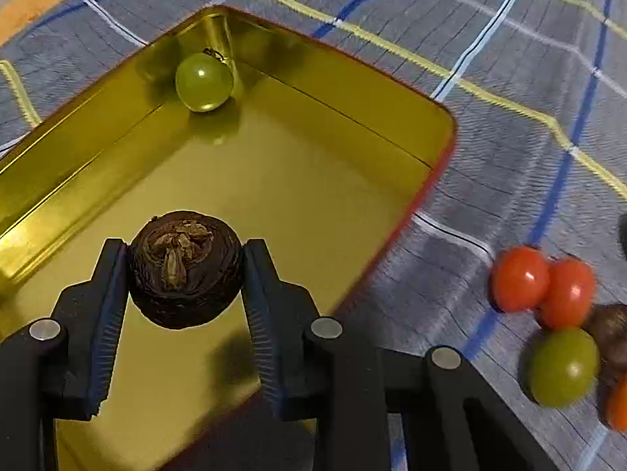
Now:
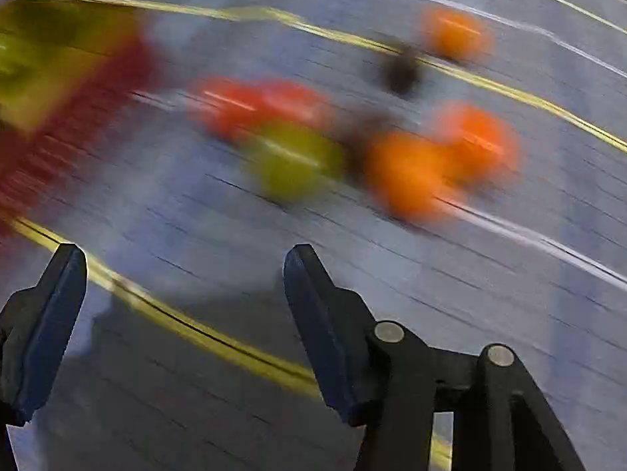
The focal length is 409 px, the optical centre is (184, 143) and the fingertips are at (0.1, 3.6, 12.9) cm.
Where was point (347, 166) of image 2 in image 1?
[597, 372]
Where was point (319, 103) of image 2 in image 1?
[585, 280]
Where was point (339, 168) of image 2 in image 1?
[591, 373]
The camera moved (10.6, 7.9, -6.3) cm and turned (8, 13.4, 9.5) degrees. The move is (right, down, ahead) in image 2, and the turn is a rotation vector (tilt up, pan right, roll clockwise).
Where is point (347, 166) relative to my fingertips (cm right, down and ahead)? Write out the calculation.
In image 1: (597, 372)
Lens distortion: too large to triangulate
Estimated depth ≈ 18.0 cm
Right of the camera ≈ 7.6 cm
Down from the camera ≈ 1.0 cm
From the fingertips = (right, down, depth) - fingertips = (7.6, 1.0, 18.0) - (0.1, 3.6, 12.9) = (7.5, -2.6, 5.1) cm
Between the fingers? no
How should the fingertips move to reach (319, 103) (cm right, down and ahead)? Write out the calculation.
In image 1: (585, 280)
Lens distortion: too large to triangulate
Estimated depth ≈ 19.5 cm
Right of the camera ≈ 6.7 cm
Down from the camera ≈ -2.0 cm
From the fingertips = (right, down, depth) - fingertips = (6.7, -2.0, 19.5) - (0.1, 3.6, 12.9) = (6.6, -5.6, 6.6) cm
Between the fingers? no
